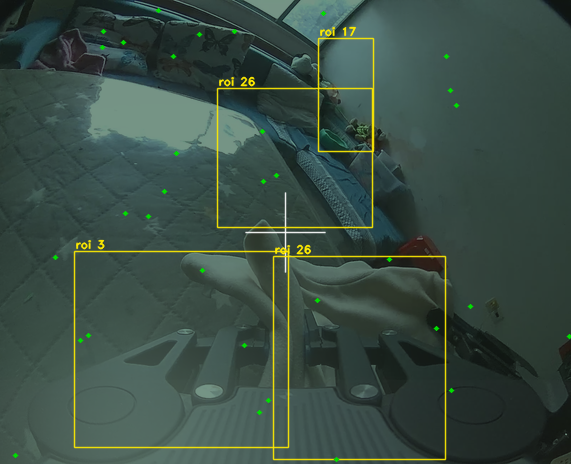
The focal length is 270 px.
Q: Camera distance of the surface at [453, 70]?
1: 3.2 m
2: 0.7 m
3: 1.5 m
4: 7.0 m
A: 3
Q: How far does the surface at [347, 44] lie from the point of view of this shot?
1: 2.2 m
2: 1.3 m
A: 1
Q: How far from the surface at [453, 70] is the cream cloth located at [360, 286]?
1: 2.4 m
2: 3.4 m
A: 1
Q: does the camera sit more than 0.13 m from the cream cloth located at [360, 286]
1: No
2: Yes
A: 2
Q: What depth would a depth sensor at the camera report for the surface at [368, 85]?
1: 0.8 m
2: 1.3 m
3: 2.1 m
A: 3
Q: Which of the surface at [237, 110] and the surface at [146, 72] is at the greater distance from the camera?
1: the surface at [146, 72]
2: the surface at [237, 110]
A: 2
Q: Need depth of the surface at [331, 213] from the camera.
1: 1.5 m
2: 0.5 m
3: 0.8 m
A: 1
